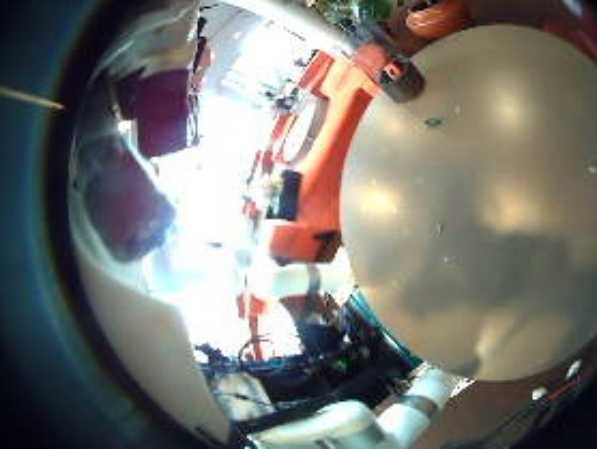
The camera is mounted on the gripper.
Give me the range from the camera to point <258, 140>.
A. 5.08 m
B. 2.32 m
A. 5.08 m
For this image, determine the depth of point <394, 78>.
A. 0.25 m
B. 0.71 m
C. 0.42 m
A. 0.25 m
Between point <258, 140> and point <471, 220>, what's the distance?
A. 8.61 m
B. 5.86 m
B. 5.86 m
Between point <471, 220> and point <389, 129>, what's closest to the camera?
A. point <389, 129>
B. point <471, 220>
B. point <471, 220>
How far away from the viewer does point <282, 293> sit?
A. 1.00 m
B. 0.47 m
B. 0.47 m
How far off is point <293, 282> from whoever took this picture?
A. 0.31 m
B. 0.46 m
B. 0.46 m
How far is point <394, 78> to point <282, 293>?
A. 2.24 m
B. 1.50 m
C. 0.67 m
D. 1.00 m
C. 0.67 m
